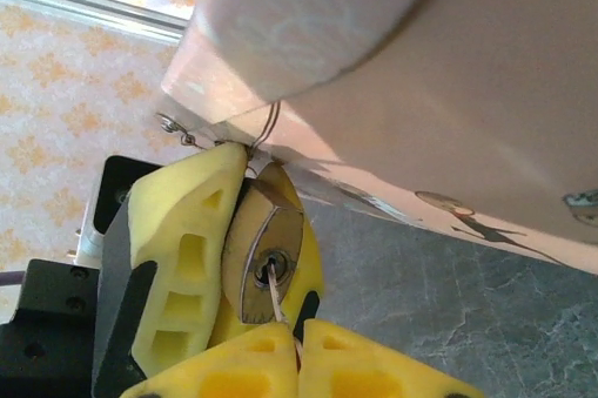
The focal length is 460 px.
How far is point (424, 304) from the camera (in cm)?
21.2
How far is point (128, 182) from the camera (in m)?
0.199
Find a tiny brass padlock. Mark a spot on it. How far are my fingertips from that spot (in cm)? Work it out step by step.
Where the fingertips would meet: pixel (302, 343), depth ≈ 9.3 cm
Tiny brass padlock: pixel (266, 230), depth ≈ 11.1 cm
Forward = object depth - fingertip depth = 11.1 - 9.3 = 1.8 cm
Right of the fingertips ≈ -0.9 cm
Down from the fingertips ≈ -2.1 cm
Straight-line distance = sqrt(forward^2 + right^2 + down^2) = sqrt(1.8^2 + (-0.9)^2 + (-2.1)^2) = 2.9 cm
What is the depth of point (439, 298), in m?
0.203
